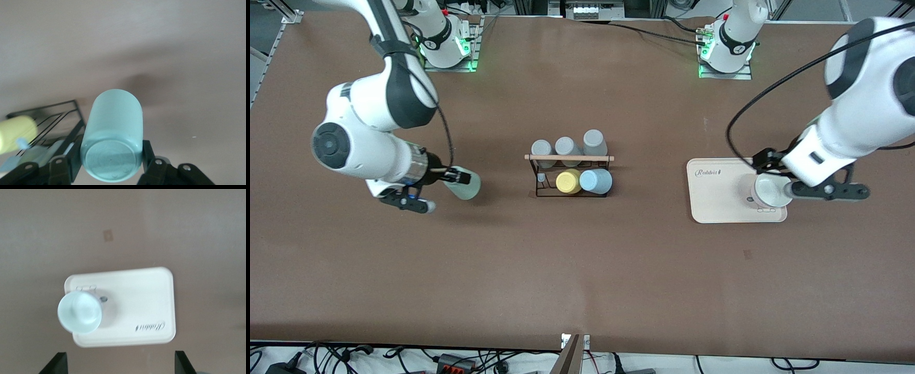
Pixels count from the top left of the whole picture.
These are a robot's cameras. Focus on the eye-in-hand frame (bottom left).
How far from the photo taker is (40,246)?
0.522m

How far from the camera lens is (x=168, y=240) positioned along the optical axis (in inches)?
18.78

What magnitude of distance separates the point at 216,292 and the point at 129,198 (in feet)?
1.124

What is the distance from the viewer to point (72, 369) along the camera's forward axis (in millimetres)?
581

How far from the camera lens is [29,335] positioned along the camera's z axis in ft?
1.896

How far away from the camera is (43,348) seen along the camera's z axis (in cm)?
58.0

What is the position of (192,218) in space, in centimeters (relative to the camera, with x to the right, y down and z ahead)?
(18.1, -16.2, 46.0)

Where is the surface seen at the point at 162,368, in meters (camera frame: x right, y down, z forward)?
(0.122, 0.268, 0.543)

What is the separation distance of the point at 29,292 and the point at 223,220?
22.64 inches

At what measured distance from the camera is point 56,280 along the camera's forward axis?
21.03 inches

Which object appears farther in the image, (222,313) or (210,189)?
(222,313)

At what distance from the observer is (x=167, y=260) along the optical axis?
48.6cm

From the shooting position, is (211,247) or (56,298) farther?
(56,298)

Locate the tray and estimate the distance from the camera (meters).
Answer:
(141, 308), 0.516 meters

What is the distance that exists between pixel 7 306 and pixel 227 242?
658 millimetres

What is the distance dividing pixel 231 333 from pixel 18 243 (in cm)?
66.3

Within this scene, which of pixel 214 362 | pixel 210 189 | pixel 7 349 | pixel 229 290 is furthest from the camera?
pixel 7 349

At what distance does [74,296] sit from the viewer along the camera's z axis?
1.676 feet
